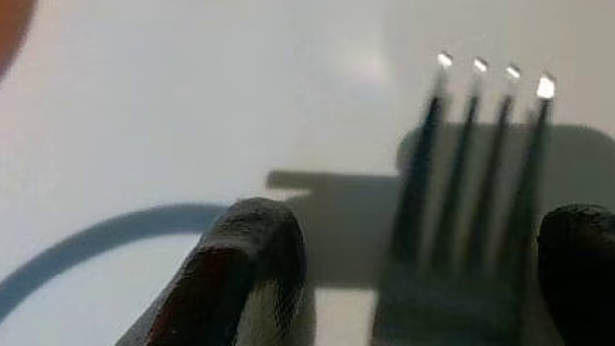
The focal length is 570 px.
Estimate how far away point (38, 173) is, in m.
0.115
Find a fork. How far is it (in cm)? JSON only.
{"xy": [444, 336], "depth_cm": 10.0}
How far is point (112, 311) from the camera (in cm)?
9.9
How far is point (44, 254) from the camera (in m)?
0.105
